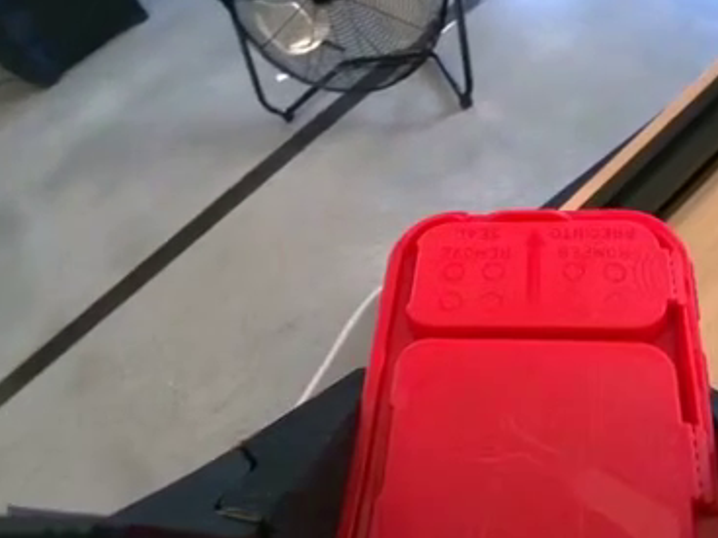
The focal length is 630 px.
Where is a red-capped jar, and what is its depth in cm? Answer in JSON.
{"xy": [531, 425], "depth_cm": 8.1}
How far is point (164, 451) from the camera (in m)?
1.24
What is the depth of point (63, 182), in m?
1.82
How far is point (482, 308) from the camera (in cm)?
9.2
